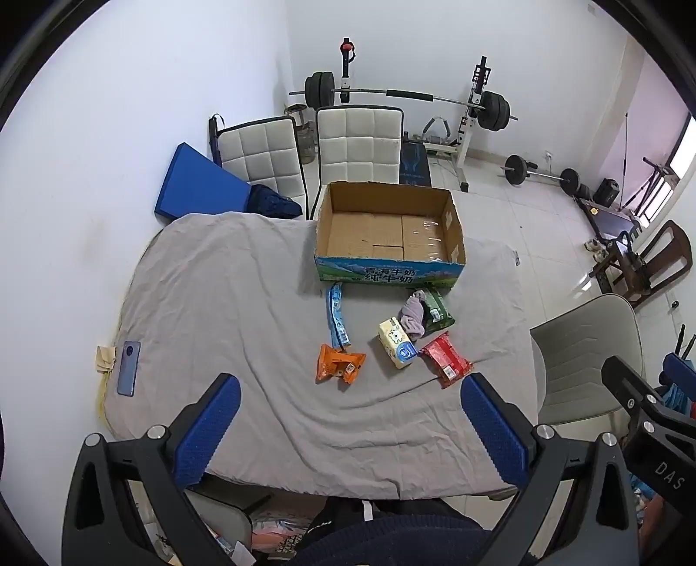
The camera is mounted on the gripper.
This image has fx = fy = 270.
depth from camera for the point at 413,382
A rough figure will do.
525 millimetres

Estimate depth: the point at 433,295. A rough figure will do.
585 millimetres

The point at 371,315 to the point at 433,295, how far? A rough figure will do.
147 millimetres

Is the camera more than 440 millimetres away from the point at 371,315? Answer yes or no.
yes

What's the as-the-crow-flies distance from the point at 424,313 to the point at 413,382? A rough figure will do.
155 millimetres

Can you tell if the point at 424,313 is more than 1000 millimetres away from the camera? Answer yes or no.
no

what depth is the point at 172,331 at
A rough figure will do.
574 millimetres

